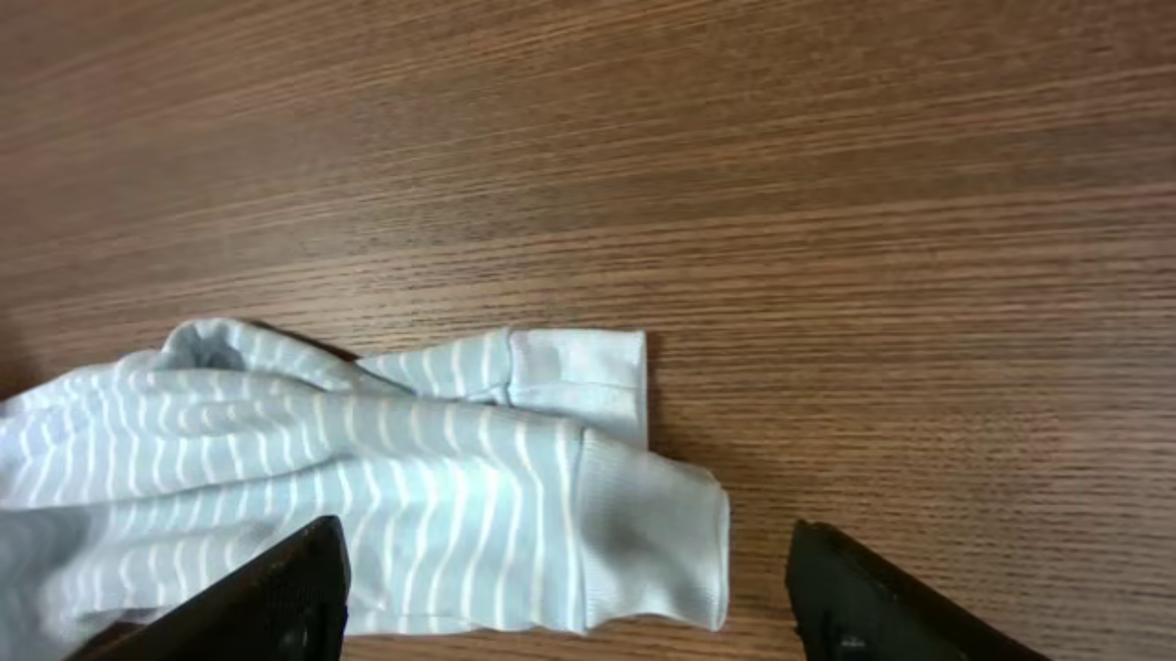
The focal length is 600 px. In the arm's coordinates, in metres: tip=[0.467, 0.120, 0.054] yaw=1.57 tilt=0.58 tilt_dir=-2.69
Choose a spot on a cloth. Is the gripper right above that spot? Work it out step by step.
Cloth: pixel (463, 443)
Spot straight below the gripper: (646, 486)
Gap right in the image ≈ -0.050 m
Gap up in the image ≈ 0.009 m
Image right, in the arm's axes = (cos(yaw), sin(yaw)) = (cos(1.57), sin(1.57)) = (0.001, 1.000)
Image up, in the arm's axes = (-sin(yaw), cos(yaw)) = (-1.000, 0.001)
Move = gap right * image right + gap up * image up = -0.050 * (0.001, 1.000) + 0.009 * (-1.000, 0.001) = (-0.009, -0.050) m
Target = tip + move = (0.467, 0.120) + (-0.009, -0.050) = (0.458, 0.070) m
Distance to move = sqrt((-0.009)^2 + (-0.050)^2) = 0.051 m
Lined up (within 0.02 m)? 0.051 >= 0.02, so no
